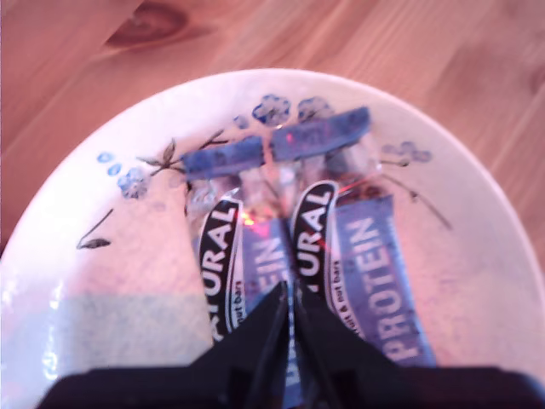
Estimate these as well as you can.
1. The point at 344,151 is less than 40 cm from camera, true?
Yes.
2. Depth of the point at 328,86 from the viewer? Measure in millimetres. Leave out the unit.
149
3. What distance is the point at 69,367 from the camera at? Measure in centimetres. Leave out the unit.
14.3
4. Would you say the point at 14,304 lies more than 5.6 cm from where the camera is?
Yes.
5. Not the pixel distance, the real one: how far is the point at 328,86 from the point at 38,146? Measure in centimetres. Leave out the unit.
13.1
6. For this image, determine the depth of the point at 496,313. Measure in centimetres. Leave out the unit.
15.2
